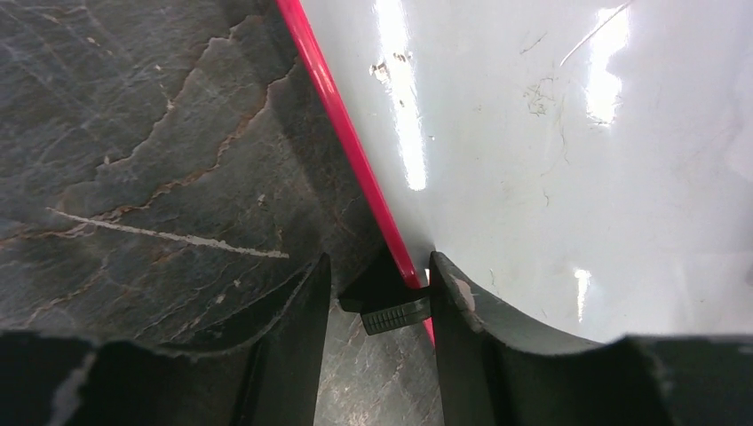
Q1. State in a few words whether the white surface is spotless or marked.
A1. Marked and scuffed

Q2. I need the approach-axis distance from the fingertips to the glossy whiteboard at pixel 550,177.
A2. 18 mm

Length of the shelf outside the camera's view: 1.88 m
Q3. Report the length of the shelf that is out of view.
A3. The shelf is 1.88 m long.

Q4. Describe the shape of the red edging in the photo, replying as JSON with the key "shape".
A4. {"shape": "long, straight, narrow strip"}

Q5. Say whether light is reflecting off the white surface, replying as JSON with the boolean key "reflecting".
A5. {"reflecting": true}

